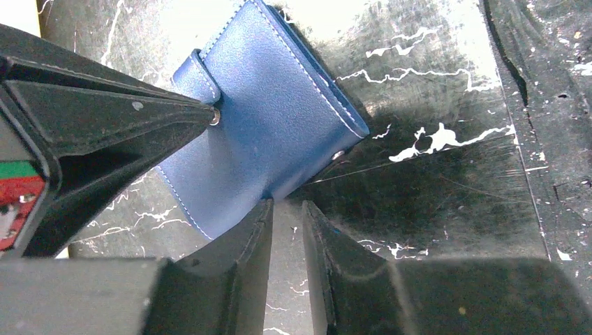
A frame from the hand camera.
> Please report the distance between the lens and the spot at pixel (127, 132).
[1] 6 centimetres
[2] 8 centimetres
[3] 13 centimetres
[2]
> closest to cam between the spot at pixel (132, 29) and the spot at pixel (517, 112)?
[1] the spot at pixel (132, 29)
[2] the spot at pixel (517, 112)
[2]
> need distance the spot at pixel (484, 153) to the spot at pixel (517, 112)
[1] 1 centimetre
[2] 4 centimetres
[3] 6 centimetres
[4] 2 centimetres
[4]
